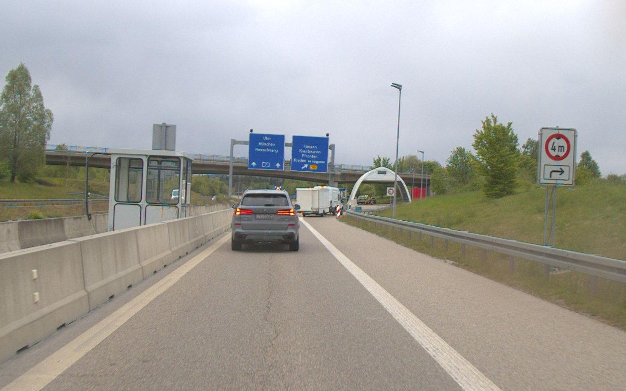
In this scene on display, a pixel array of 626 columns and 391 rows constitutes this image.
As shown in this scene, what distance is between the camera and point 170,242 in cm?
1589

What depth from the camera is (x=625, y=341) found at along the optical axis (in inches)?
297

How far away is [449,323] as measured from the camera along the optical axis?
8.44 m

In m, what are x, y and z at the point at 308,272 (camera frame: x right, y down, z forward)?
(-0.09, 1.54, 14.29)

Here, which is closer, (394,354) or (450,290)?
(394,354)

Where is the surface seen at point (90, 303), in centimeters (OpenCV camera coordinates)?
(-293, 136, 894)

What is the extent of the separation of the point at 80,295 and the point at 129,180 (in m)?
15.3

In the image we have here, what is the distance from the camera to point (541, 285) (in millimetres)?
12236

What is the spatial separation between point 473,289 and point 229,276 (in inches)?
182

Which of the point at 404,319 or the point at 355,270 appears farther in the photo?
the point at 355,270

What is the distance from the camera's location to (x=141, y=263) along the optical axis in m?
12.4

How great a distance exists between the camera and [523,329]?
8161 mm

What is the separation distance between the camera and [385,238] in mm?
27357

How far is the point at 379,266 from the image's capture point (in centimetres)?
1575

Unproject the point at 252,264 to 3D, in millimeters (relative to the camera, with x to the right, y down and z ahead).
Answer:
(-1411, 1527, 15766)

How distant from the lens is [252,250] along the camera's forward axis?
1988 centimetres

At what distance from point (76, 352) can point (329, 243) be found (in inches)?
683

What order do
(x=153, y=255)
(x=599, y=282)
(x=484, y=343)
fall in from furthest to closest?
(x=153, y=255) > (x=599, y=282) > (x=484, y=343)

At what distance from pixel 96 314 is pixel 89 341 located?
1689 millimetres

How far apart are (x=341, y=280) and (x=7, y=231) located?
836 cm

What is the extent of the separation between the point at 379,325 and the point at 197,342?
2.34m

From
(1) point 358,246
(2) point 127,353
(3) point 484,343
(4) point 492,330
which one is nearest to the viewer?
(2) point 127,353

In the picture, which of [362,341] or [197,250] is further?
[197,250]
